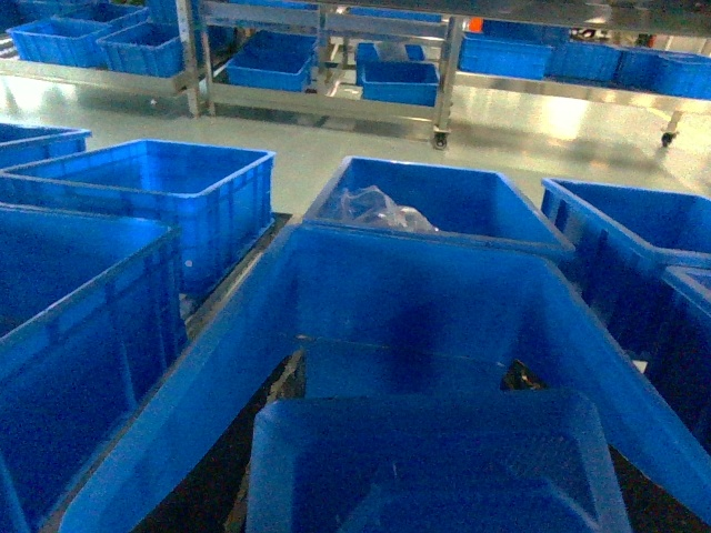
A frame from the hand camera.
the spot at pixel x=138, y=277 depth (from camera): 0.449 meters
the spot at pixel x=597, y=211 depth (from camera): 0.724 meters
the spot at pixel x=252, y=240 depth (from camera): 0.903 meters
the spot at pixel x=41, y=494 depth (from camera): 0.342 meters
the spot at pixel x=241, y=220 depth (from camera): 0.827 meters
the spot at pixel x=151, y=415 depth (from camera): 0.241 meters
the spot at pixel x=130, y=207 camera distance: 0.630 meters
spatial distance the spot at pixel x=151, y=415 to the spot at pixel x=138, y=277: 0.248 meters
